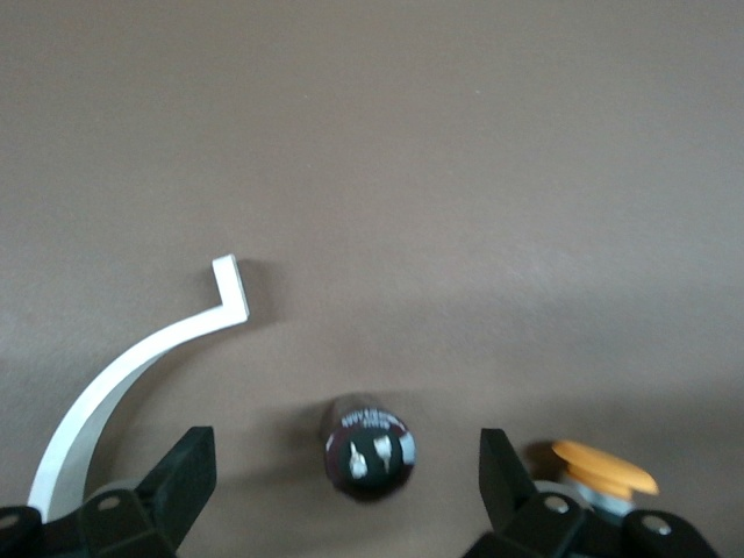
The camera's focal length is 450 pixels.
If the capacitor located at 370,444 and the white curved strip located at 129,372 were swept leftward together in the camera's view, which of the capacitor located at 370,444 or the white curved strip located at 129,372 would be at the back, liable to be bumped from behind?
The capacitor
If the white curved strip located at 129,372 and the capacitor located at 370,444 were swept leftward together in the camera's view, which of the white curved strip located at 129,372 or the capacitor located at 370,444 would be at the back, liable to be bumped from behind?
The capacitor
